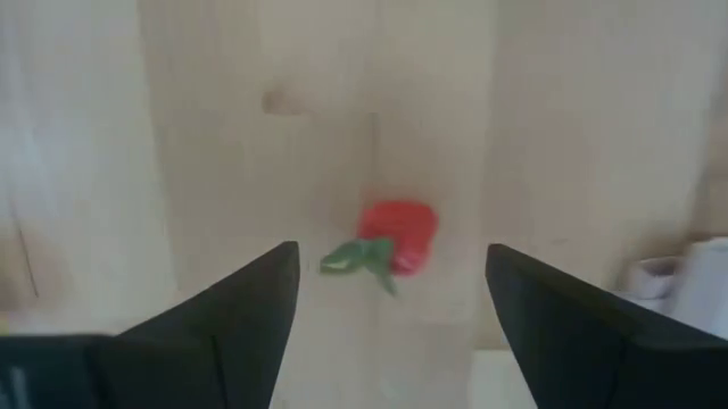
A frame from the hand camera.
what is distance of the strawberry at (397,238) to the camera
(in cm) Looking through the camera, the strawberry at (397,238) is about 16.3 cm away.
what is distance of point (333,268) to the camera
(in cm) Looking through the camera, point (333,268) is about 17.4 cm away.
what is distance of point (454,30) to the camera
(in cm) Looking through the camera, point (454,30) is about 14.7 cm away.
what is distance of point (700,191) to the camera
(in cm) Looking through the camera, point (700,191) is about 16.5 cm away.
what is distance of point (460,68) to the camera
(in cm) Looking through the camera, point (460,68) is about 15.1 cm away.
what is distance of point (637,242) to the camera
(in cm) Looking through the camera, point (637,242) is about 17.4 cm away.
